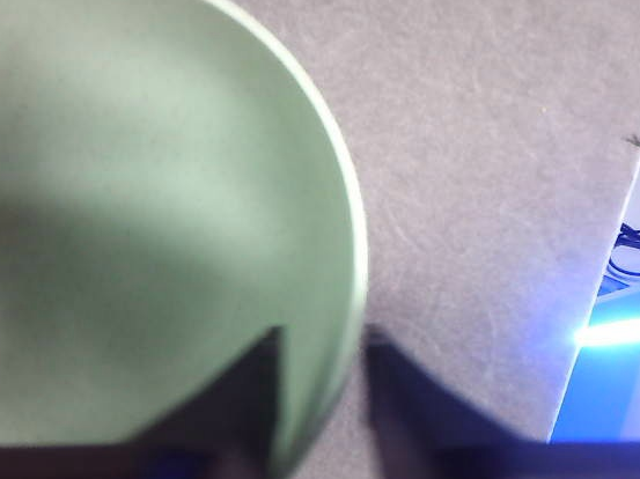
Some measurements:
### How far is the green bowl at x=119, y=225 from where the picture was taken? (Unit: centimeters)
Roughly 18.1 cm.

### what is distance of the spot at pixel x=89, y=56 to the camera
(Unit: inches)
Roughly 5.8 in.

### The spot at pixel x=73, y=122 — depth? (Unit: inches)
Roughly 6.4 in.

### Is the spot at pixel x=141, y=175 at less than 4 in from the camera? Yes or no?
No.

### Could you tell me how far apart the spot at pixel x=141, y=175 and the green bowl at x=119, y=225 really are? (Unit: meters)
Roughly 0.020 m.

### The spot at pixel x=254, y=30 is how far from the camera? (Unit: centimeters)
Roughly 12.9 cm.

